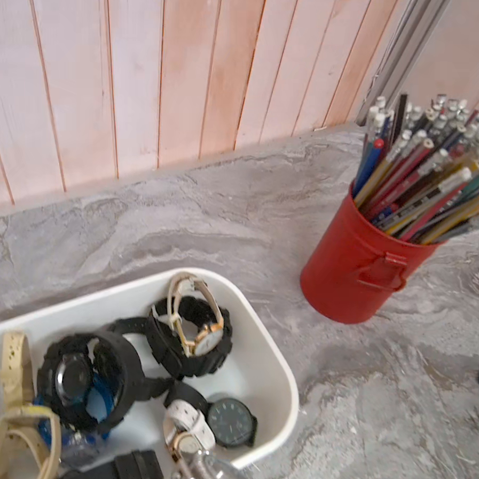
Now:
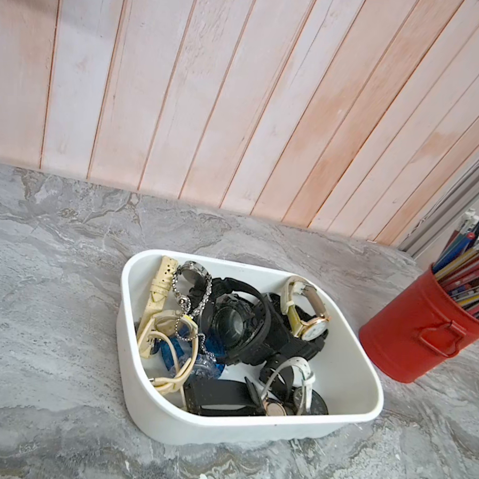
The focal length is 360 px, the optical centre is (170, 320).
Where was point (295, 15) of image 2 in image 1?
out of view
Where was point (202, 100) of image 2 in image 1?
[21, 77]
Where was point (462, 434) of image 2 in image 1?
[440, 359]
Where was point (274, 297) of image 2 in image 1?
[159, 310]
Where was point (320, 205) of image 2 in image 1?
[238, 118]
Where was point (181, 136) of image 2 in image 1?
[22, 128]
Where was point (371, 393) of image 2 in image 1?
[286, 398]
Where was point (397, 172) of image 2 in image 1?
[318, 39]
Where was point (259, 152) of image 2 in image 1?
[127, 101]
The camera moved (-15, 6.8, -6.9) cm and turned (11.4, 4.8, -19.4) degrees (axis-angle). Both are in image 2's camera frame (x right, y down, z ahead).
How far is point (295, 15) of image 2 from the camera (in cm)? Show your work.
Same point in image 1: out of view, so can't triangulate
Depth ≈ 41.6 cm
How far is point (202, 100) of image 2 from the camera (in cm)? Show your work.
Same point in image 1: (21, 77)
Lens distortion: small, but non-square pixels can throw off triangulation
Depth ≈ 46.0 cm
